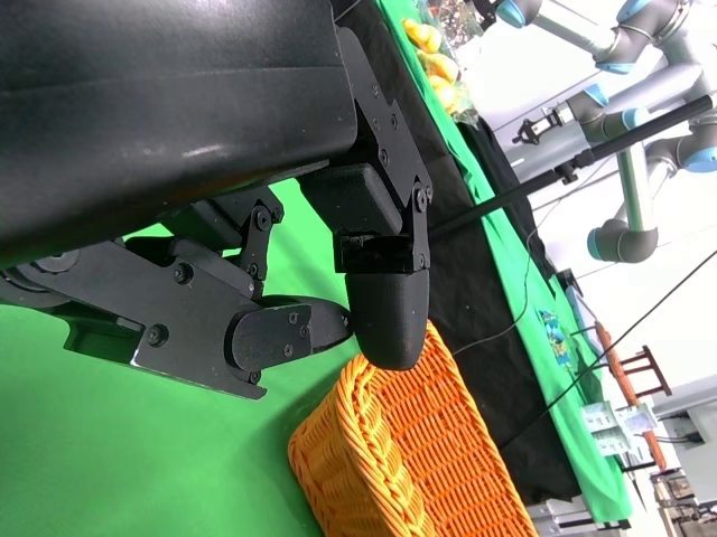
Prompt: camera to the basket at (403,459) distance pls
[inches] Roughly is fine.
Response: roughly 17in

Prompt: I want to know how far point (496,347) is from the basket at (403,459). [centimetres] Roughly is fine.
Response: roughly 51cm

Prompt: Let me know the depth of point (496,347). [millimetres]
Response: roughly 886mm

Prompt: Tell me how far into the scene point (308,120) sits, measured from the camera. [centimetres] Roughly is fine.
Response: roughly 7cm

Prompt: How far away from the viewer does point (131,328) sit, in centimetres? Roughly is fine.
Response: roughly 8cm

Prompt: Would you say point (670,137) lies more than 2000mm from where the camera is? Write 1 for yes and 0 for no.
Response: 0

